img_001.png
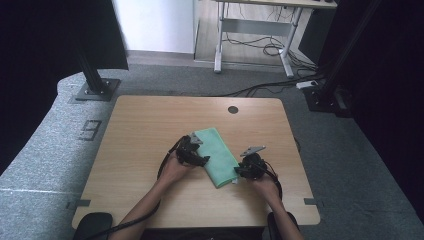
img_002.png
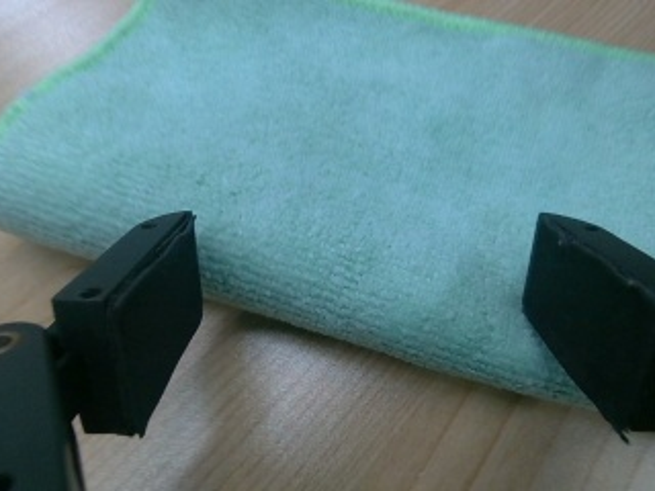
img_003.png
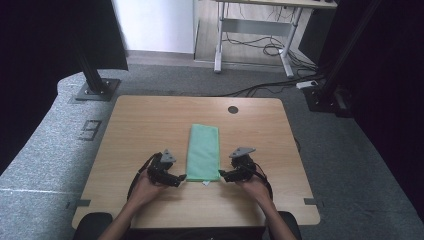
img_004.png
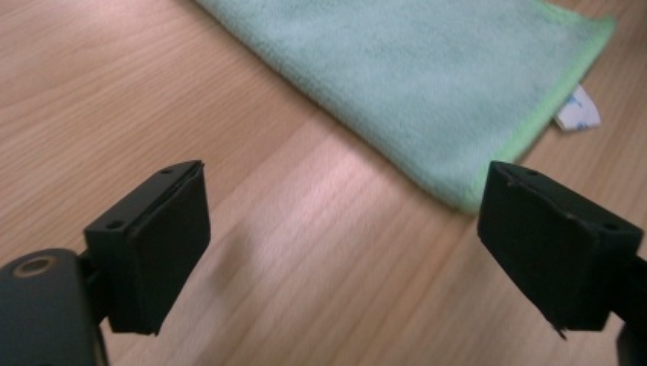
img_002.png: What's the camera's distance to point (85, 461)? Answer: It's roughly 10.4 cm from the lens.
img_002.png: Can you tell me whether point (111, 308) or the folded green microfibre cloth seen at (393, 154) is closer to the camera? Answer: Looks like point (111, 308).
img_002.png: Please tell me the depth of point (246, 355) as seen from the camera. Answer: 11.4 cm or so.
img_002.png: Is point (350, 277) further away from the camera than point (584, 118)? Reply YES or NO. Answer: NO
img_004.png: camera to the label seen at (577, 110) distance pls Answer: Estimated at 13.7 cm.
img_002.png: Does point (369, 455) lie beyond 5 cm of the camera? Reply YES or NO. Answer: YES
